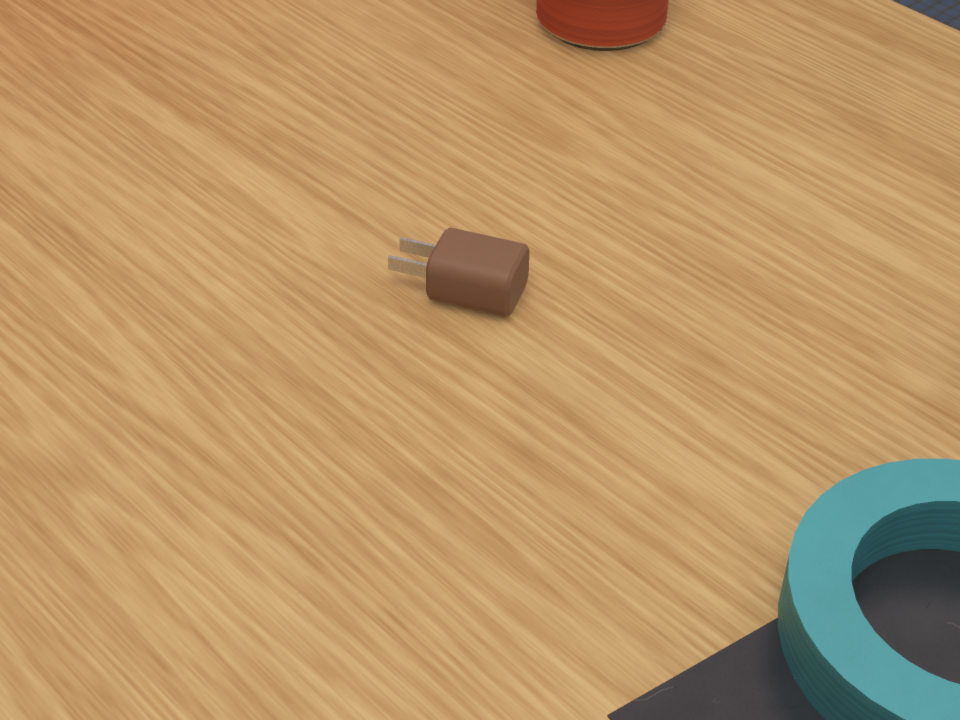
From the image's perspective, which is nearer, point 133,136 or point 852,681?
point 852,681

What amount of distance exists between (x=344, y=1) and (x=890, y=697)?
488 mm

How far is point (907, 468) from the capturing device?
52.6 centimetres

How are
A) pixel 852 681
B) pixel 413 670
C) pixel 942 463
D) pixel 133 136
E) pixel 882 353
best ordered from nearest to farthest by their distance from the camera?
pixel 852 681 → pixel 413 670 → pixel 942 463 → pixel 882 353 → pixel 133 136

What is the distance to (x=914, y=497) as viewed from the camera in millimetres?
516

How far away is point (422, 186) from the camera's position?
0.684m

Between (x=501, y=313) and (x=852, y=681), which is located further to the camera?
(x=501, y=313)

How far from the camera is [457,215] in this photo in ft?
2.194

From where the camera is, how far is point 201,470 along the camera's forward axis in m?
0.554

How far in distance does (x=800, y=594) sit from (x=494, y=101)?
33.2 cm

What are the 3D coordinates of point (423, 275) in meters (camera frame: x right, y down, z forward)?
(-0.023, -0.034, 0.623)

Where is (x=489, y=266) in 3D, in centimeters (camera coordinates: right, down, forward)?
(0.4, -3.6, 60.7)

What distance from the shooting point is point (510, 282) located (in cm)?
60.5

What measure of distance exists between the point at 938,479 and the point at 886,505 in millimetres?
23

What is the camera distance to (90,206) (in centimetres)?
67.0

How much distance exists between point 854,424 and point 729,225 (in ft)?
0.411

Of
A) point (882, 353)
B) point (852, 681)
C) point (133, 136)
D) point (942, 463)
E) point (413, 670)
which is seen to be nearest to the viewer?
point (852, 681)

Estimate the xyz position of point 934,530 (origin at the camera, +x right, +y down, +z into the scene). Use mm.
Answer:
(153, 57, 524)

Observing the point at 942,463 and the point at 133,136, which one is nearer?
the point at 942,463

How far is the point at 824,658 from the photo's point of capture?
46.7cm

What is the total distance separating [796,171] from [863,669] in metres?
0.294

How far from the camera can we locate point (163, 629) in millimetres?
502

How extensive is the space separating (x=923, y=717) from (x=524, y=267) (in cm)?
24.7
